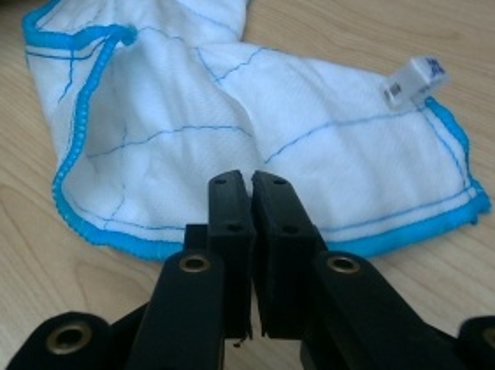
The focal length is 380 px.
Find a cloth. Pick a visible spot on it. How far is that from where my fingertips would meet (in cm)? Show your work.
Where the fingertips would meet: at (238, 209), depth ≈ 11.2 cm
Cloth: at (179, 104), depth ≈ 17.1 cm
Forward = object depth − fingertip depth = 17.1 − 11.2 = 5.9 cm
Right of the fingertips ≈ -2.2 cm
Down from the fingertips ≈ -4.4 cm
Total distance = √(forward² + right² + down²) = √(5.9² + (-2.2)² + (-4.4)²) = 7.7 cm
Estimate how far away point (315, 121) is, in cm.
17.2
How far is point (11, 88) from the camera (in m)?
0.21
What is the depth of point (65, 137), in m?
0.17
